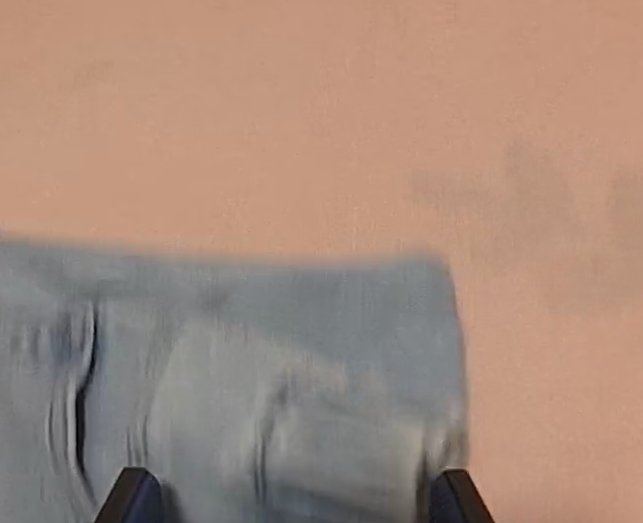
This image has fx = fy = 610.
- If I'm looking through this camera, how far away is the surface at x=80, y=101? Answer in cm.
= 35.9
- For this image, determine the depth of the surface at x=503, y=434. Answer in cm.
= 19.0
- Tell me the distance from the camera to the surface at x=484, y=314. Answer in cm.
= 22.0
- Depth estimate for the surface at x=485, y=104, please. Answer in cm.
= 29.7
